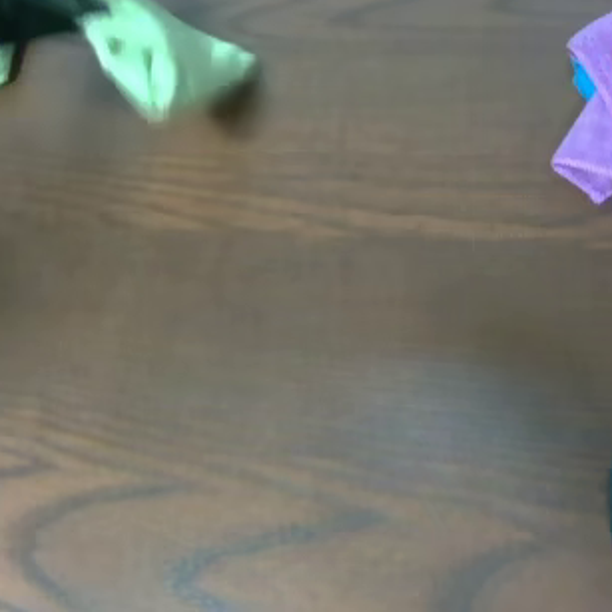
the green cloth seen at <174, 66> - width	7 centimetres
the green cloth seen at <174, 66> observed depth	44 centimetres
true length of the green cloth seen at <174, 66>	11 centimetres
